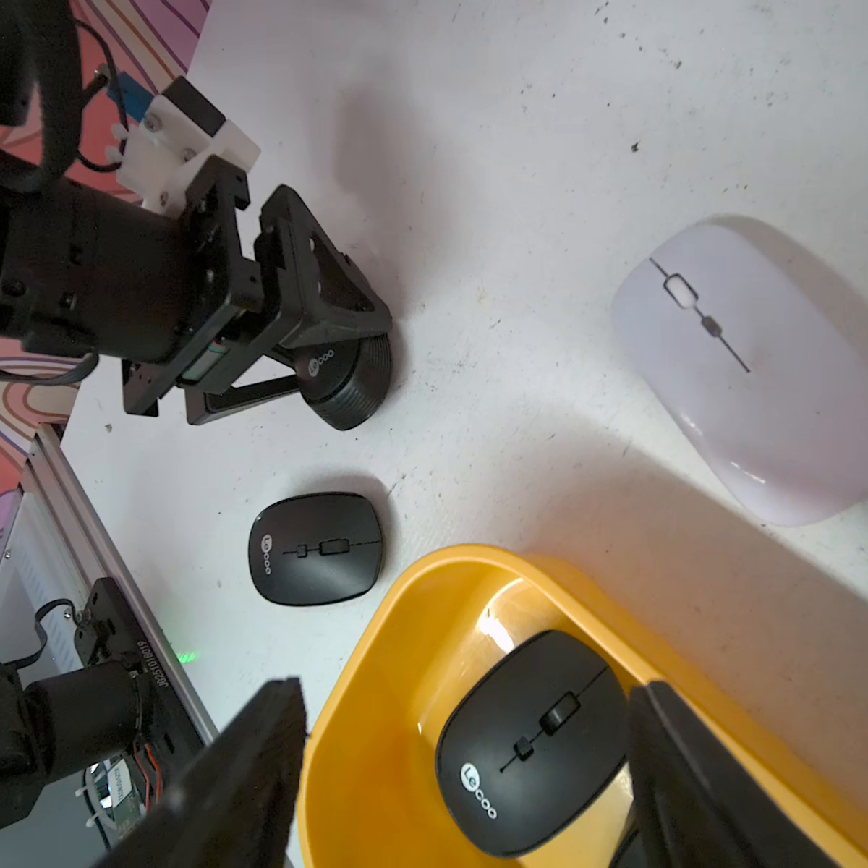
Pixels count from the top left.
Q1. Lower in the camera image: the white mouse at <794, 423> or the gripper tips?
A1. The gripper tips.

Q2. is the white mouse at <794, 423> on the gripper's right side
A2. Yes.

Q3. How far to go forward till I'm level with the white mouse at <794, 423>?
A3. Around 100 millimeters.

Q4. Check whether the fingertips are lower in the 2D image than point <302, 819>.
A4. No.

